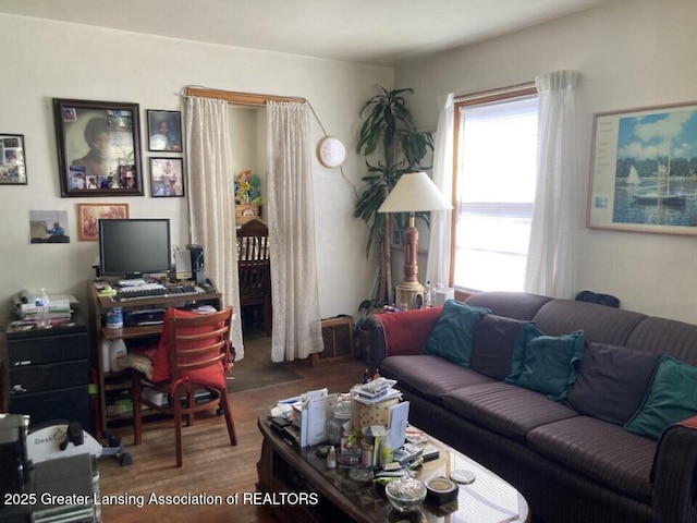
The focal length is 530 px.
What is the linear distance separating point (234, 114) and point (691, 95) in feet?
16.4

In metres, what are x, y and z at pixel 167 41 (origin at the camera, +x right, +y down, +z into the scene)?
(-1.30, -1.58, 3.80)

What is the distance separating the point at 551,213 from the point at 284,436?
7.01 ft

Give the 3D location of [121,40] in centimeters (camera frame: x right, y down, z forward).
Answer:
(-156, -152, 365)

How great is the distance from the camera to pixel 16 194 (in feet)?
11.3

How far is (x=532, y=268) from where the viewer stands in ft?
11.3

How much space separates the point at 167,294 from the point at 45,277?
1003 millimetres

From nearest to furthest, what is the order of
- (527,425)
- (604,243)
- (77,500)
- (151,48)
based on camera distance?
(77,500) → (527,425) → (604,243) → (151,48)

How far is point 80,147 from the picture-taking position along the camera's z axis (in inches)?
141

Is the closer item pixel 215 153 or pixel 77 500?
pixel 77 500

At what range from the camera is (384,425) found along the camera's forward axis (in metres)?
2.06

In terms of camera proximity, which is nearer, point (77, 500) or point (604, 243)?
point (77, 500)

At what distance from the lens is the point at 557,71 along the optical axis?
10.9ft

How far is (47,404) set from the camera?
118 inches

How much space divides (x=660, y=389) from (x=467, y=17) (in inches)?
95.0

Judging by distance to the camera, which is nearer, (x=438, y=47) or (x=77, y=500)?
(x=77, y=500)

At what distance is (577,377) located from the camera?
264 centimetres

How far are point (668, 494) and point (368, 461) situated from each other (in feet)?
3.43

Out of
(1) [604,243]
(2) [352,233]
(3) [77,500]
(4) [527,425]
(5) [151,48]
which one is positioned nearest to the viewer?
(3) [77,500]

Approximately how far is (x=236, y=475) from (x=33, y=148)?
2.47 meters

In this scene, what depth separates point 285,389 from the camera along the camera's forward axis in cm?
391

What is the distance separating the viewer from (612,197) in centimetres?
308

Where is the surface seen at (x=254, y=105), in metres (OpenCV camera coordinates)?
(-0.75, -1.24, 4.20)
